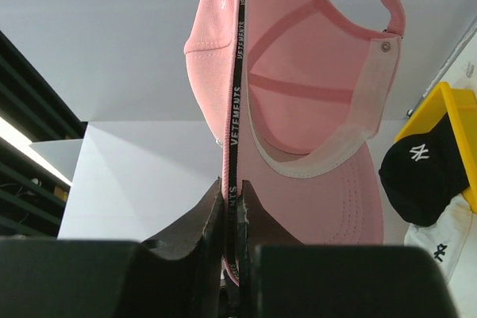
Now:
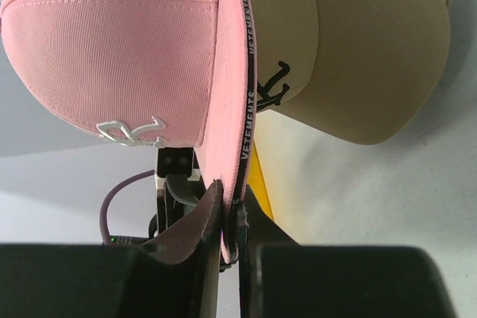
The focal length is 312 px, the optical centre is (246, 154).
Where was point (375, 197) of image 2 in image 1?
out of view
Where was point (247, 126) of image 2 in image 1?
moved
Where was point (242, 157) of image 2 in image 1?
moved
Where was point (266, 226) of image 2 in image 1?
on the gripper
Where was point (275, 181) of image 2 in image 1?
out of view
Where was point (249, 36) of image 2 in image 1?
moved
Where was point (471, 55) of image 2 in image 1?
out of view
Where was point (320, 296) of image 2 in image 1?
on the gripper
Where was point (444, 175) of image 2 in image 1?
out of view
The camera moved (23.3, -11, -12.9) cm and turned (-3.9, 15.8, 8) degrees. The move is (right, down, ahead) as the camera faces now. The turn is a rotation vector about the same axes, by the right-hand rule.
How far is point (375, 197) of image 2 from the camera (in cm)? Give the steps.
Same point in image 1: out of view, so can't triangulate
Depth: about 31.8 cm
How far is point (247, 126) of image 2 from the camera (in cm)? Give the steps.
Same point in image 1: it moved, so can't triangulate
Depth: about 10.3 cm
